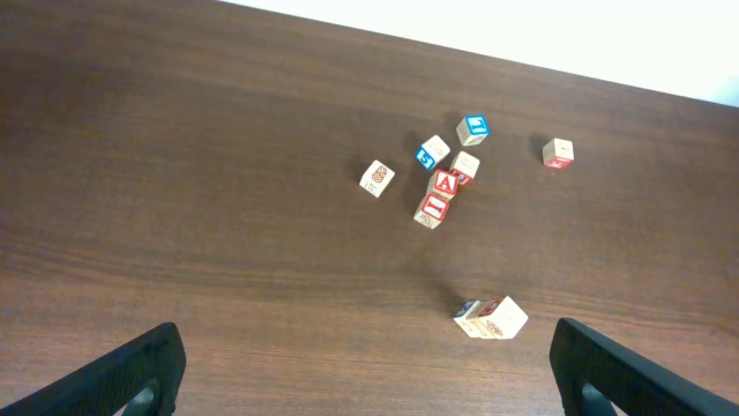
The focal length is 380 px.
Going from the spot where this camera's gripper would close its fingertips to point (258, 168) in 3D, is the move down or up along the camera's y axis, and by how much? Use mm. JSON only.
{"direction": "up", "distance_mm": 85}

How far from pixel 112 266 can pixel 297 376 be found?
23.1 centimetres

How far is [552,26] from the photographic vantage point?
0.568 m

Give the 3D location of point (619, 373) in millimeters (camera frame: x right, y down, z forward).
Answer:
(47, 31, 71)

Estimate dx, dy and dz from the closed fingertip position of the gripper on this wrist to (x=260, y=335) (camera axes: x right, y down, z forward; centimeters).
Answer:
(-11.8, 10.4, 31.0)

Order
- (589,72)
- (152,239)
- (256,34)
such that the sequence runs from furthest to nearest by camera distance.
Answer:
(589,72) > (256,34) > (152,239)

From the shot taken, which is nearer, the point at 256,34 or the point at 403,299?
the point at 403,299

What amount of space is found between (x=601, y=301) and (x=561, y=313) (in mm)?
66

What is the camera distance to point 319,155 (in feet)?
1.634

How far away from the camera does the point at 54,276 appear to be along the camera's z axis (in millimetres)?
385

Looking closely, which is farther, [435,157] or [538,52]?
[538,52]

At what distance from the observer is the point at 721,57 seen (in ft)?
2.002

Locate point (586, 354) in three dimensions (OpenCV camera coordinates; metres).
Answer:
(0.047, 0.032, 0.081)

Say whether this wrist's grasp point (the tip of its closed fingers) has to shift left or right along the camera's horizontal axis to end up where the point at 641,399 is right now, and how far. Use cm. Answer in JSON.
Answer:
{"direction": "right", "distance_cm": 4.9}

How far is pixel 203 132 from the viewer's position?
0.478 meters

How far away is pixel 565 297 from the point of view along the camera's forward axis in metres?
0.495

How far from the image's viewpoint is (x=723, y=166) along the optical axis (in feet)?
2.130

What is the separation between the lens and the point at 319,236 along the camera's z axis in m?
0.458

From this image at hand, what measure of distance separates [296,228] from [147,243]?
165 mm

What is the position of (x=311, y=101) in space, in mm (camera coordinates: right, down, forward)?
(-83, -152, 527)

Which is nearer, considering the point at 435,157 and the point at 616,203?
the point at 435,157

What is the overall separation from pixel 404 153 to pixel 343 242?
0.158 metres

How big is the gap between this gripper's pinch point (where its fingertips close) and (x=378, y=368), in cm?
35.2

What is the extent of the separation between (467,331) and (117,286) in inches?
15.45

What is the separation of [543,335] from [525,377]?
5.7cm

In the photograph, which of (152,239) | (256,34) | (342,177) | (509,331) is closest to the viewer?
(509,331)

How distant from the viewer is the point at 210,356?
0.388m
